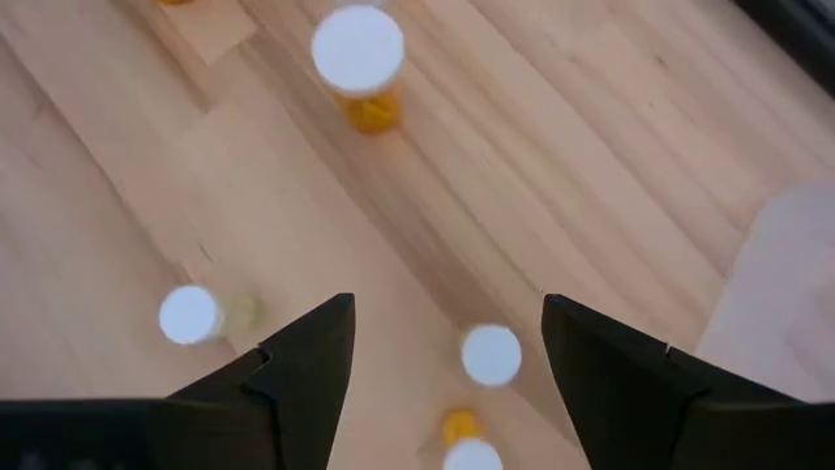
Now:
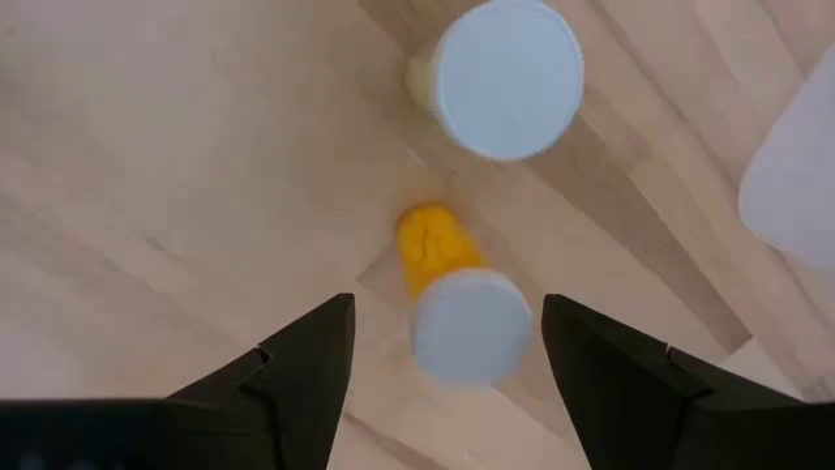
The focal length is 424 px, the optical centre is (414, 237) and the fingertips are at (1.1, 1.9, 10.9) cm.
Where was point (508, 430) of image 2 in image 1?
out of view
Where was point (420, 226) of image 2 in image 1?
[455, 422]
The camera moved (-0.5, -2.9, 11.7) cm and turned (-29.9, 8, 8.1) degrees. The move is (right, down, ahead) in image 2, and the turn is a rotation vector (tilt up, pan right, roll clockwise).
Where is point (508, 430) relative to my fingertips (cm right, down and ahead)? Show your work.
Same point in image 1: out of view, so can't triangulate
Estimated depth ~ 18.0 cm
Right of the camera = (x - centre x) * depth / focal length = (508 - 414) * 18.0 / 424 = 4.0 cm
Down from the camera = (y - centre y) * depth / focal length = (430 - 237) * 18.0 / 424 = 8.2 cm
From the fingertips = (right, down, depth) - fingertips = (4.0, 8.2, 18.0) - (1.1, 1.9, 10.9) = (2.9, 6.3, 7.1) cm
Between the fingers? no
